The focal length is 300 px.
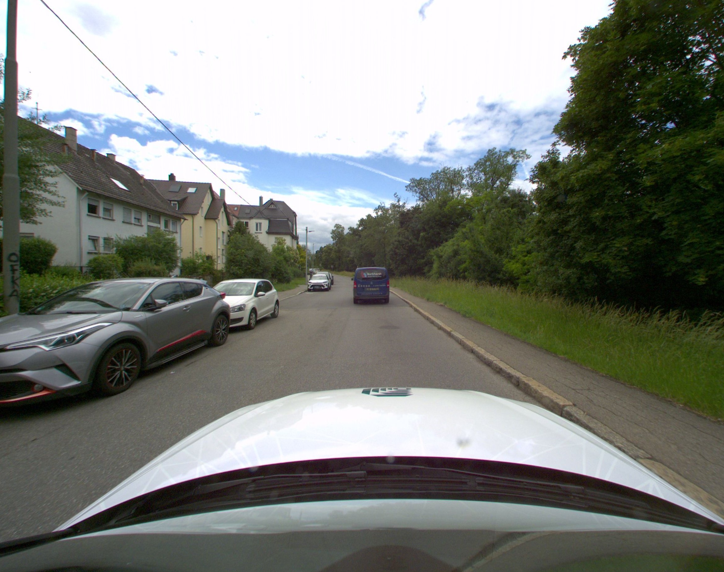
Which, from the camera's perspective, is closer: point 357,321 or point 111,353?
point 111,353

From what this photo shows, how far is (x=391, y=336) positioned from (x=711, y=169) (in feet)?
21.9

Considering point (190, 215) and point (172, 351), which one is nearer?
point (172, 351)

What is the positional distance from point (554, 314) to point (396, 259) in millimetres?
33042

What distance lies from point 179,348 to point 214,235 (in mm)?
45641

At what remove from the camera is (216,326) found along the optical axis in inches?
271

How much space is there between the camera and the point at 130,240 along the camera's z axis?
24955mm

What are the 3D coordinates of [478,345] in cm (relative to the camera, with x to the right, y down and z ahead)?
(228, 113, 573)

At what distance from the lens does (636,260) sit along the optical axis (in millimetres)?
6617

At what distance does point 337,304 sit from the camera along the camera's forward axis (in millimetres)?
15169

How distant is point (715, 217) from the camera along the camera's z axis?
4.96 metres

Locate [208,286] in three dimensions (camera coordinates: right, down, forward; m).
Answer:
(-3.31, -0.01, 6.84)

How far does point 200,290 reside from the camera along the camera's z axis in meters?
6.47

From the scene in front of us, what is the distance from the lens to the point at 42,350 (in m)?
3.68

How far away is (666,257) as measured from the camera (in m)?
6.39

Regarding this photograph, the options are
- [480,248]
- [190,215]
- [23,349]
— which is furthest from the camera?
[190,215]

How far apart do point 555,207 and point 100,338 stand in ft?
35.4

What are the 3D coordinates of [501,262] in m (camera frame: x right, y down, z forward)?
(7.81, -1.28, 16.19)

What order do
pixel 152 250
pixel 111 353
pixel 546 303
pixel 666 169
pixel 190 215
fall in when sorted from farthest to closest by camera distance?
1. pixel 190 215
2. pixel 152 250
3. pixel 546 303
4. pixel 666 169
5. pixel 111 353

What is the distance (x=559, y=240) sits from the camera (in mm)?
9433

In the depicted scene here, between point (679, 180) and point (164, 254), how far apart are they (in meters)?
29.5

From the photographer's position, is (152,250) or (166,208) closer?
(152,250)

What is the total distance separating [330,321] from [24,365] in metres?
6.85
